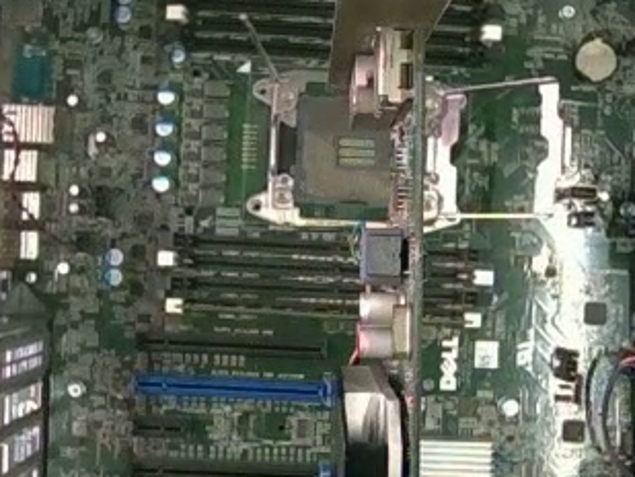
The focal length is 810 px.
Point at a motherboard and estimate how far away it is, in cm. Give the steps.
Position in the image: (202, 286)
Endpoints: (30, 285), (627, 262)
Size in pixels = √((627 - 30)² + (285 - 262)²) = 597 px
Actual size ≈ 28.9 cm
Distance = focal length · actual size / size in pixels = 810 · 28.9 / 597 = 39.2 cm
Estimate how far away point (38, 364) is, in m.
0.376
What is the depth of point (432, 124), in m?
0.385
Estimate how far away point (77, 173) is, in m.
0.386
